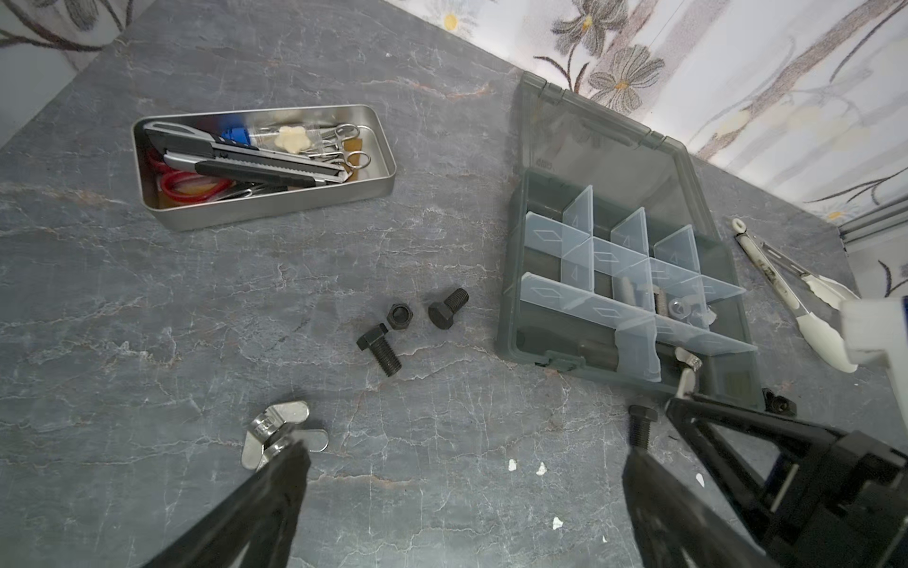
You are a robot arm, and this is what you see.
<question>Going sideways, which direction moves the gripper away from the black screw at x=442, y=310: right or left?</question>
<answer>right</answer>
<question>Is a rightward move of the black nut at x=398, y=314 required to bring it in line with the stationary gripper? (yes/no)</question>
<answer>yes</answer>
